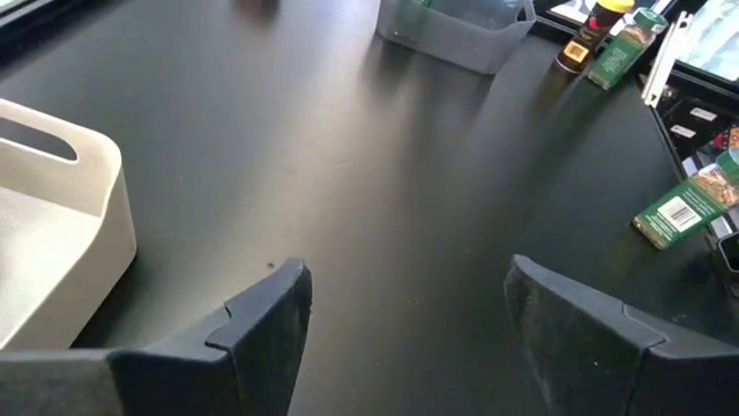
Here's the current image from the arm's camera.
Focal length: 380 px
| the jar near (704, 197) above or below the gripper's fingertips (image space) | Above |
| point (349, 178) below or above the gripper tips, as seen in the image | Above |
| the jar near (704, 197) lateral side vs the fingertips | Right |
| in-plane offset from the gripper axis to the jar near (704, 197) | Right 299 mm, down 48 mm |
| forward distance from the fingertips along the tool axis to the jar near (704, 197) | 234 mm |
